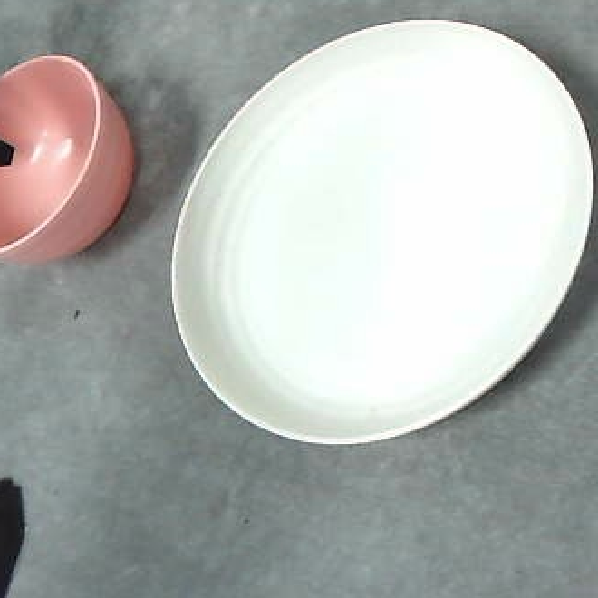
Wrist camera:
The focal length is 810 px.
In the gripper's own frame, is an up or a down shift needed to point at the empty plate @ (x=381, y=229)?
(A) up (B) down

B

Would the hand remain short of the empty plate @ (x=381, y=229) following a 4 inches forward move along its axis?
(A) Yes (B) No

A

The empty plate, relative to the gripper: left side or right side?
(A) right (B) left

A

